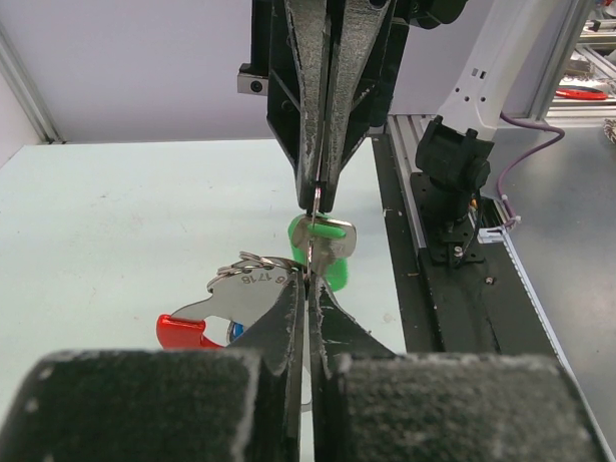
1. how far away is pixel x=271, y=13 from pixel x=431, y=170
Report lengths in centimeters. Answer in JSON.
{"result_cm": 38.4}
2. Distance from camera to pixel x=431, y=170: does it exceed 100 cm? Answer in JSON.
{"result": false}
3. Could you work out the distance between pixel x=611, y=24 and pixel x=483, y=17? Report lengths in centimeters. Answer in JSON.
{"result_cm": 76.8}
